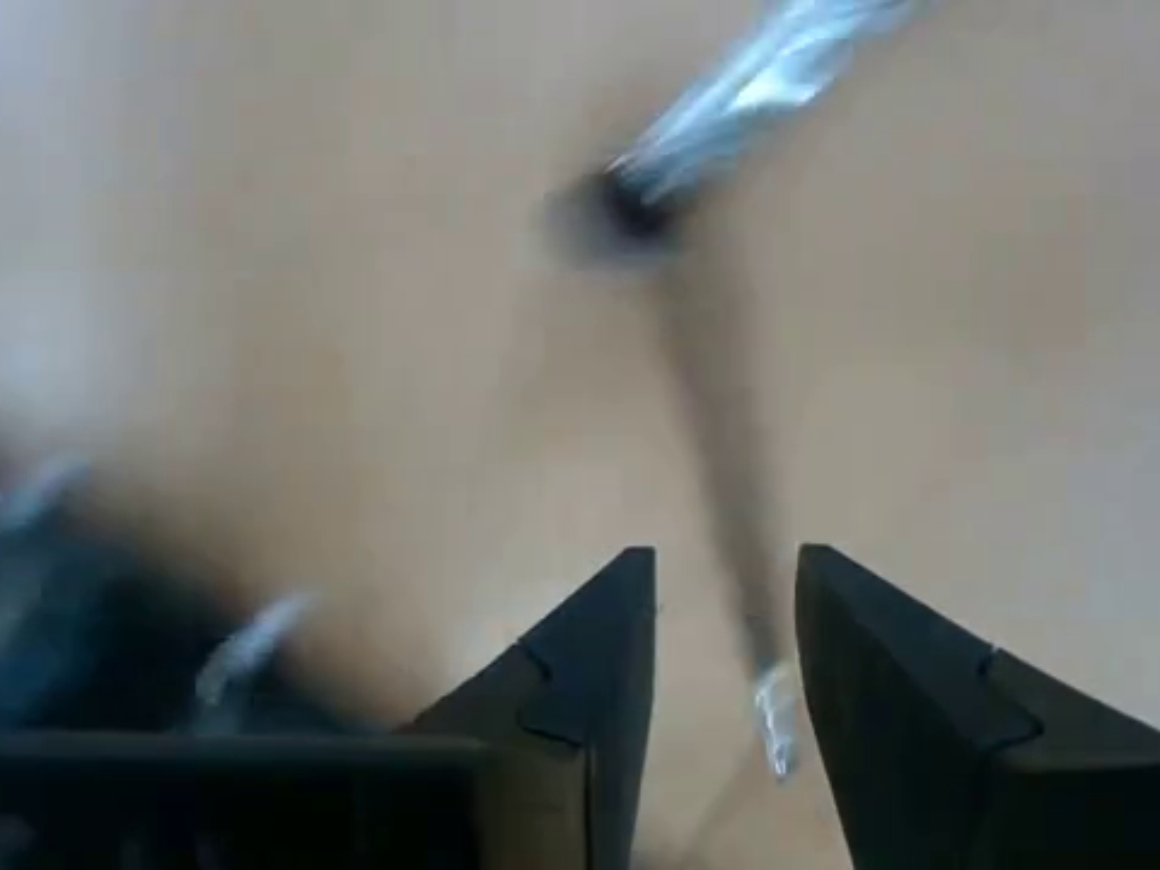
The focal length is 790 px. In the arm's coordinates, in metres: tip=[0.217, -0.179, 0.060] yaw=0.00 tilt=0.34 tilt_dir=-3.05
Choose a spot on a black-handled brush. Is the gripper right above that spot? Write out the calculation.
Black-handled brush: at (711, 414)
Where the gripper would land: (790, 398)
Gap right in the image ≈ -0.019 m
Gap up in the image ≈ -0.007 m
Image right, in the arm's axes = (cos(yaw), sin(yaw)) = (cos(0.00), sin(0.00)) = (1.000, 0.000)
Image up, in the arm's axes = (-sin(yaw), cos(yaw)) = (0.000, 1.000)
Move = gap right × image right + gap up × image up = -0.019 × (1.000, 0.000) + (-0.007) × (0.000, 1.000) = (-0.019, -0.007) m
Target = tip + move = (0.217, -0.179) + (-0.019, -0.007) = (0.198, -0.186) m
Length of the move = √((-0.019)² + (-0.007)²) = 0.02025 m
Lined up (within 0.02 m)? 0.02025 ≥ 0.02, so no
